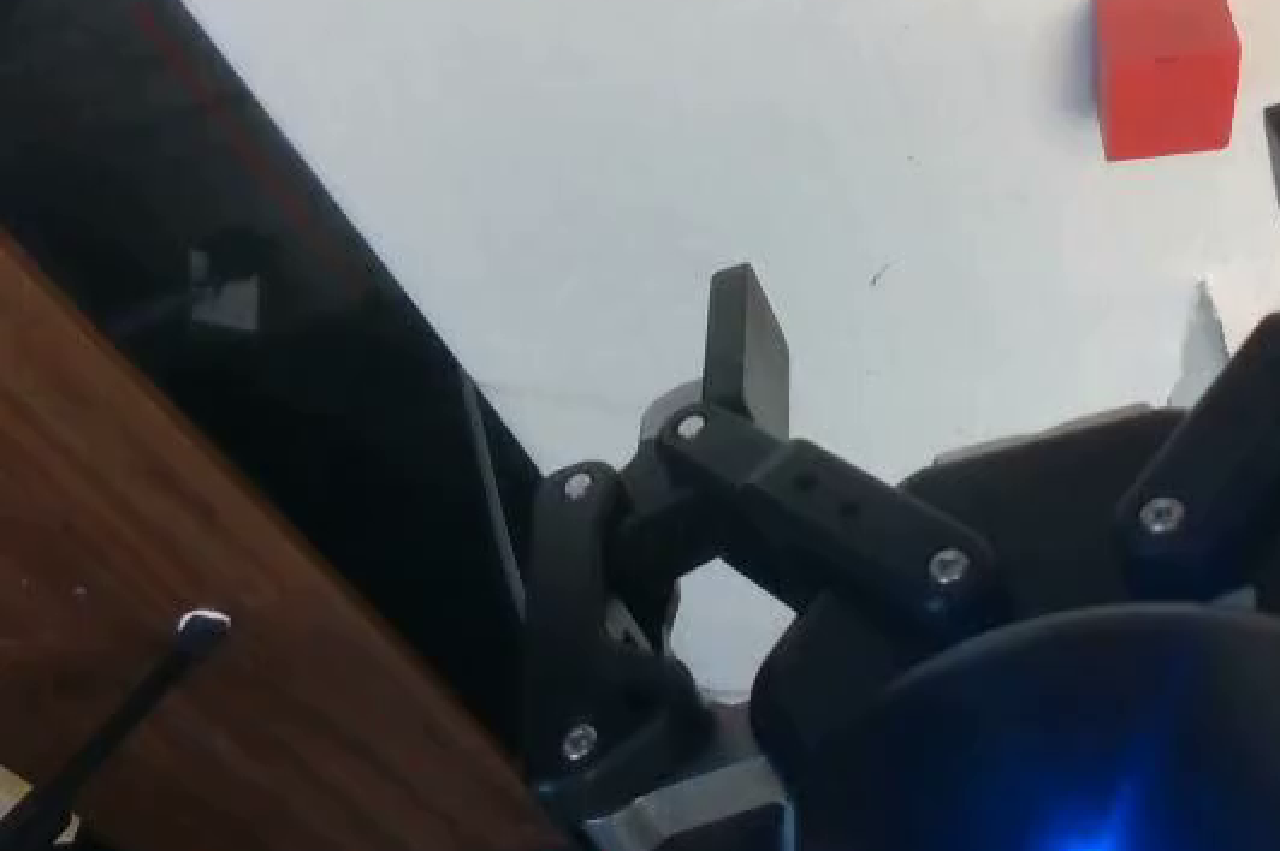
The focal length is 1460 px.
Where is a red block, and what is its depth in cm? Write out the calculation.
Location: (1168, 44)
Edges: (1097, 75), (1238, 59)
Size in pixels = sqrt((1238 - 1097)^2 + (75 - 59)^2) = 142 px
True size ≈ 5.1 cm
Depth = focal length * true size / size in pixels = 1460 * 5.1 / 142 = 52.4 cm
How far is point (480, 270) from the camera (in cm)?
70.9
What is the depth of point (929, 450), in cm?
80.5
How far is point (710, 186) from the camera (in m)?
0.666
